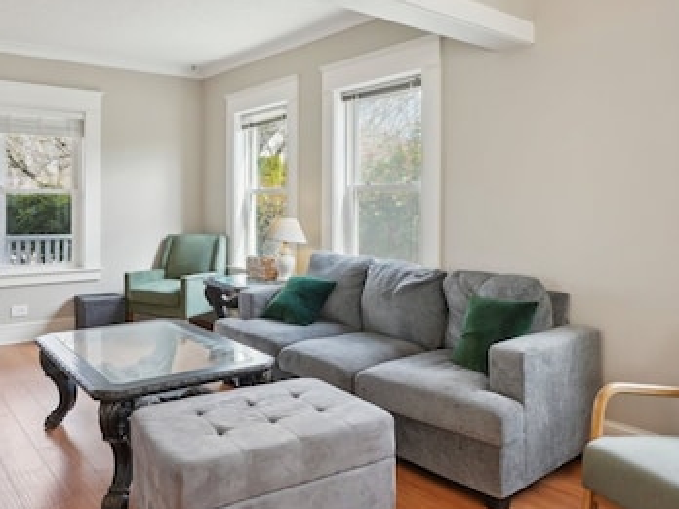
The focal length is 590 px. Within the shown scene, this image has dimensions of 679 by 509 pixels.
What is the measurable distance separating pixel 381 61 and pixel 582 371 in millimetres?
2361

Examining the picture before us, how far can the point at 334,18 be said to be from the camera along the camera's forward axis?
169 inches

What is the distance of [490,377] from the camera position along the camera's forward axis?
263 cm

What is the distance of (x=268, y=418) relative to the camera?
7.35ft

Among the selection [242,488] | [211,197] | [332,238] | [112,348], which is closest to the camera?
[242,488]

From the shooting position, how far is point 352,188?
14.6ft

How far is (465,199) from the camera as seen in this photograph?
11.9 feet

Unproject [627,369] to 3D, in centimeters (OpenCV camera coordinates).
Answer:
(140, 55, 299)

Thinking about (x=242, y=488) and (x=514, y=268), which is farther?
(x=514, y=268)

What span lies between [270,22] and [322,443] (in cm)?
335

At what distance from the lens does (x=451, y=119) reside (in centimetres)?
367

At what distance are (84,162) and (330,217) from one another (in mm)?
2525

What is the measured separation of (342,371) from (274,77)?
9.82 feet

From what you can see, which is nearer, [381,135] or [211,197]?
[381,135]

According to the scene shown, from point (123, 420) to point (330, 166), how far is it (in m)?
2.59

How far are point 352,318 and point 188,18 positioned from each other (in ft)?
8.25

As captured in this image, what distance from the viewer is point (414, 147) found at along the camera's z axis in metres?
4.01

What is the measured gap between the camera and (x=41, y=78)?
16.7ft

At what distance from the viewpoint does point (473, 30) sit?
2.94 metres

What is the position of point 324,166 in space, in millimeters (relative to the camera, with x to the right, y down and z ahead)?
(-122, -687, 4532)

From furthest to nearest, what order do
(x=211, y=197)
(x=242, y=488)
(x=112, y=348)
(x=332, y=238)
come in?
(x=211, y=197)
(x=332, y=238)
(x=112, y=348)
(x=242, y=488)

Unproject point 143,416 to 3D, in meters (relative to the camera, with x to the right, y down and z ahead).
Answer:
(-0.75, 0.61, 2.24)

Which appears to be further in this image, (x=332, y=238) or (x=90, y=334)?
(x=332, y=238)
